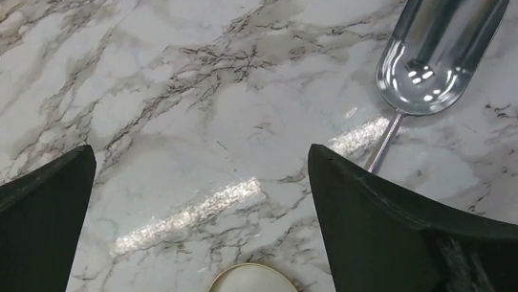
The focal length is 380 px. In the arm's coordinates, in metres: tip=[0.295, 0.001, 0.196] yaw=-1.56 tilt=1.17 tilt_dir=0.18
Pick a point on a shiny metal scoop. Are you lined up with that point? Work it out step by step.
Shiny metal scoop: pixel (453, 11)
Where the gripper would land if lowered straight down: (287, 180)
Offset right in the picture ≈ 0.128 m
Offset up in the picture ≈ 0.105 m
Picture right, in the arm's axes = (cos(yaw), sin(yaw)) = (cos(-1.56), sin(-1.56)) = (0.011, -1.000)
Picture up, in the arm's axes = (-sin(yaw), cos(yaw)) = (1.000, 0.011)
Move = offset right × picture right + offset up × picture up = 0.128 × (0.011, -1.000) + 0.105 × (1.000, 0.011) = (0.106, -0.127) m
New position = tip + move = (0.295, 0.001) + (0.106, -0.127) = (0.401, -0.126) m
Length of the move = √(0.106² + (-0.127)²) = 0.165 m
Lined up (within 0.02 m)? 0.165 ≥ 0.02, so no
